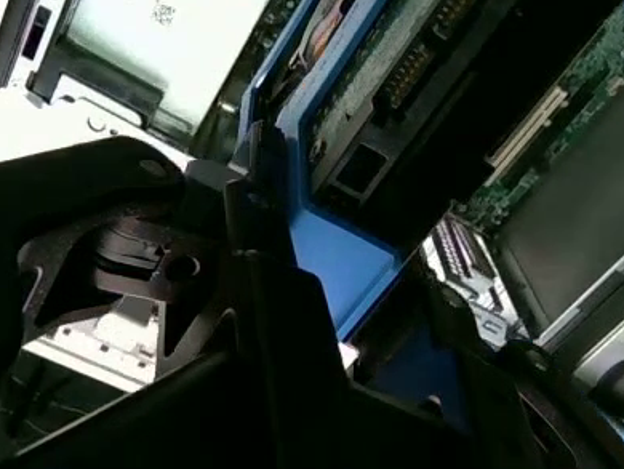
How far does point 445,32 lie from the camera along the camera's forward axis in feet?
0.392

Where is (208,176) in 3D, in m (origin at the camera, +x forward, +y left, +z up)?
(0.122, 0.020, 0.011)

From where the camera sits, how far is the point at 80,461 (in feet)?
0.207

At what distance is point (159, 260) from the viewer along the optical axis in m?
0.107

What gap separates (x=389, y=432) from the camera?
8.5 cm

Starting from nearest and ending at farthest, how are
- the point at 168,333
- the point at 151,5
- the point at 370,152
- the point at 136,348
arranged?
the point at 168,333, the point at 370,152, the point at 151,5, the point at 136,348

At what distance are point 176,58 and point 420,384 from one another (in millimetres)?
234

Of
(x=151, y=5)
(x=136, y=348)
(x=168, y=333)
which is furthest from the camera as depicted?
(x=136, y=348)

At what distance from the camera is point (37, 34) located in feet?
0.922

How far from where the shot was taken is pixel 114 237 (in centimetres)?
10.2

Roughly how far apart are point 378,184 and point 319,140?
0.93 inches

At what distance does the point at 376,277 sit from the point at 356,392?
48 mm

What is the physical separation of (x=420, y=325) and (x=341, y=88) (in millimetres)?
60

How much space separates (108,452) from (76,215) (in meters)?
0.037

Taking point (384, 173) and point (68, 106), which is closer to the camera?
point (384, 173)

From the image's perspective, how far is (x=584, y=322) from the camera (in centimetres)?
37.1

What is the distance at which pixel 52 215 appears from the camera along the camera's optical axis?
8.6 centimetres

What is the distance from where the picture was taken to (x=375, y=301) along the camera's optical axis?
0.137 metres

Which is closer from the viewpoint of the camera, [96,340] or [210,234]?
[210,234]

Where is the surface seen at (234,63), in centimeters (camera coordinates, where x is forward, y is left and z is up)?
(30.6, 3.8, 8.3)

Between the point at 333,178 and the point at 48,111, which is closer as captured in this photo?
the point at 333,178

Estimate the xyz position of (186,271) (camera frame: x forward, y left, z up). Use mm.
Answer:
(111, 22, -6)

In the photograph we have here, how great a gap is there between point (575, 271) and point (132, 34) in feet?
0.935
